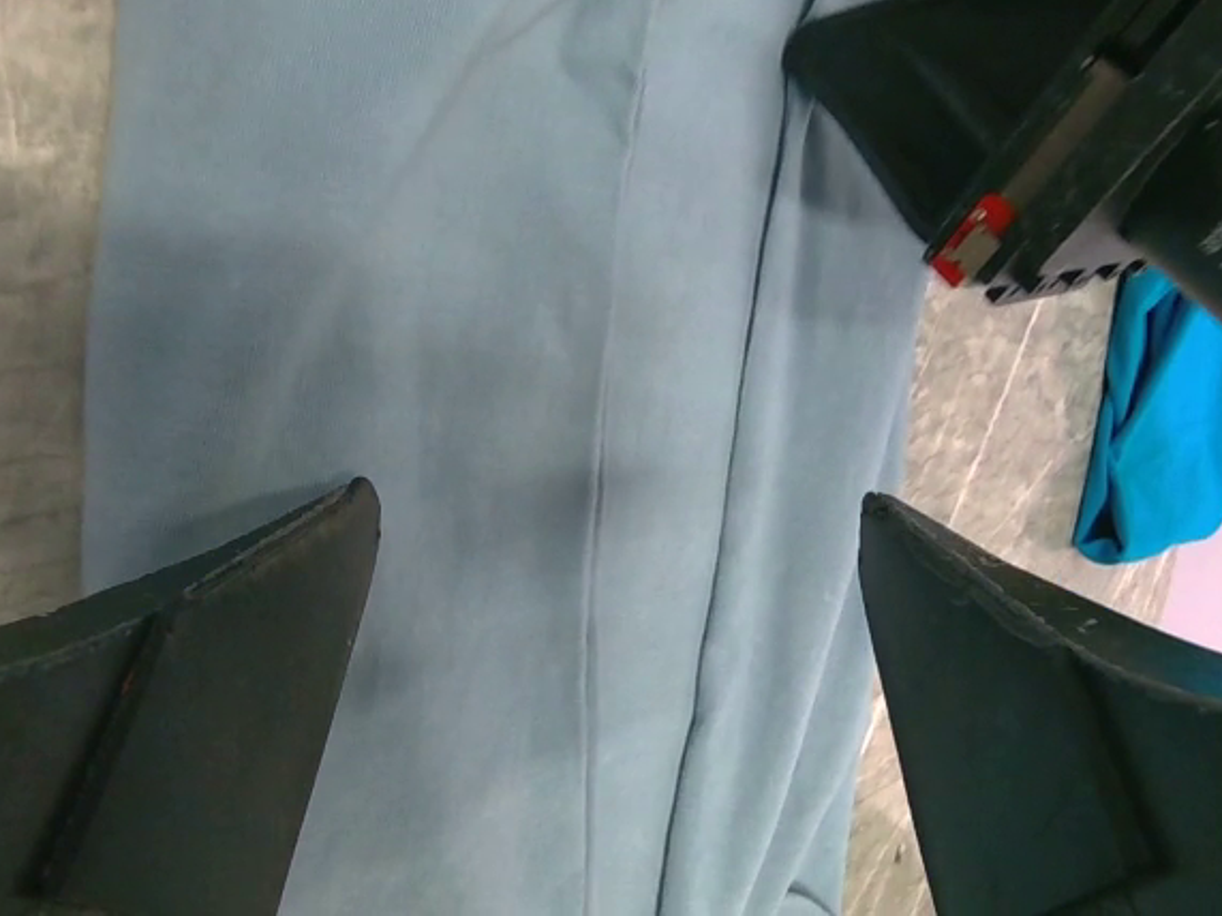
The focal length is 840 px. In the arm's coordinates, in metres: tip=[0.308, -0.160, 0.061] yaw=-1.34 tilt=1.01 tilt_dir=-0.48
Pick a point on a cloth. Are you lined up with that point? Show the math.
Cloth: at (486, 225)
Spot straight below the gripper: (475, 463)
Offset right in the picture ≈ 0.004 m
Offset up in the picture ≈ 0.051 m
Picture right, in the arm's axes = (cos(yaw), sin(yaw)) = (cos(-1.34), sin(-1.34)) = (0.229, -0.973)
Picture up, in the arm's axes = (-sin(yaw), cos(yaw)) = (0.973, 0.229)
Move = offset right × picture right + offset up × picture up = 0.004 × (0.229, -0.973) + 0.051 × (0.973, 0.229) = (0.051, 0.008) m
Target = tip + move = (0.308, -0.160) + (0.051, 0.008) = (0.359, -0.152) m
Length of the move = √(0.051² + 0.008²) = 0.052 m
Lined up (within 0.02 m)? 0.052 ≥ 0.02, so no
